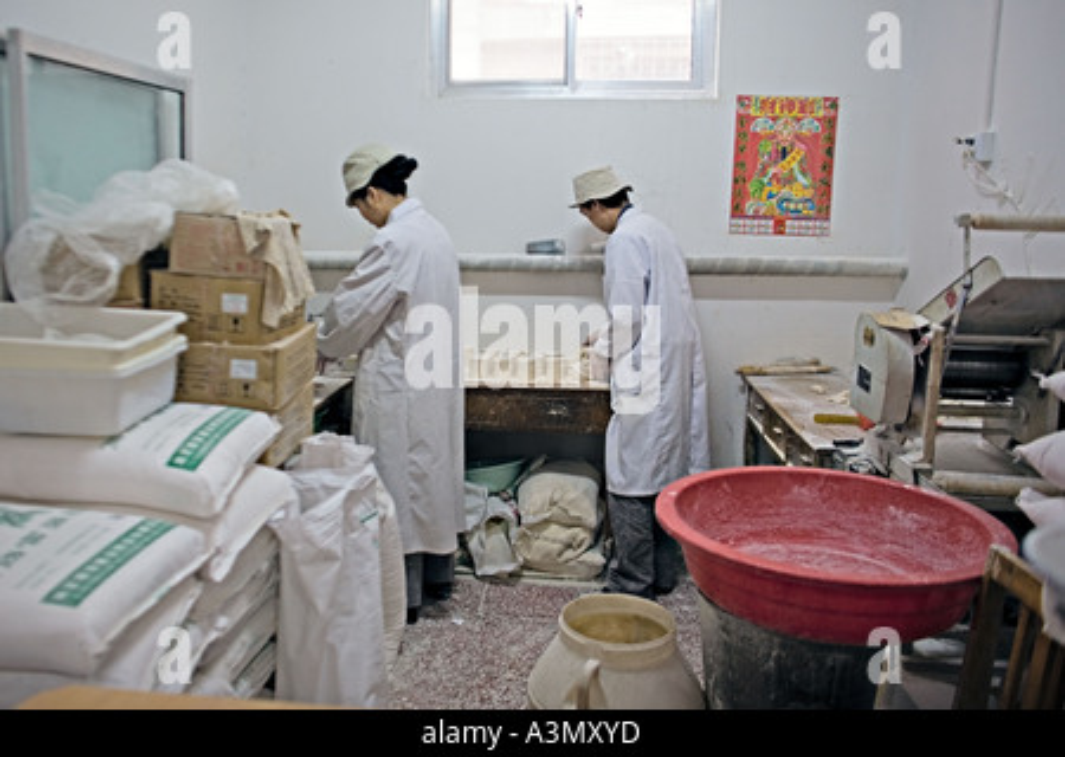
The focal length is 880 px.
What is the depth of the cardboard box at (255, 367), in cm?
200.8
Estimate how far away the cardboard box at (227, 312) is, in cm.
200.6
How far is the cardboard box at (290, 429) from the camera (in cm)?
224.0
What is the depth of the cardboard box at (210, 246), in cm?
198.4
